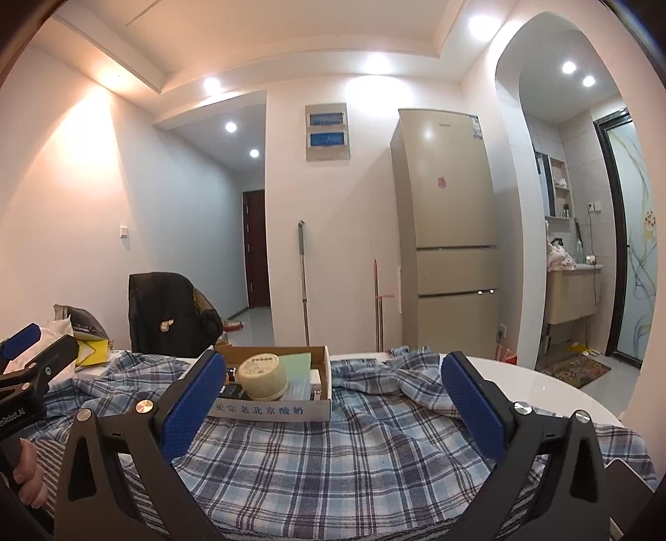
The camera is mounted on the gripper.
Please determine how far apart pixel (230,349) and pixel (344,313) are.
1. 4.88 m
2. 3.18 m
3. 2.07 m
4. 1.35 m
4
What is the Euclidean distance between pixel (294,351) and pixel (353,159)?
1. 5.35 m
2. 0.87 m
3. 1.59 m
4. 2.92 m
3
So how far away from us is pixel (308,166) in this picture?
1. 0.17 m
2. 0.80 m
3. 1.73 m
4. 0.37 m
3
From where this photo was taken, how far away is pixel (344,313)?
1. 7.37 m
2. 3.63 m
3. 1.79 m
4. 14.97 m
3
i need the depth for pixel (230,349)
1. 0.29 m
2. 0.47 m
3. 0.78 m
2
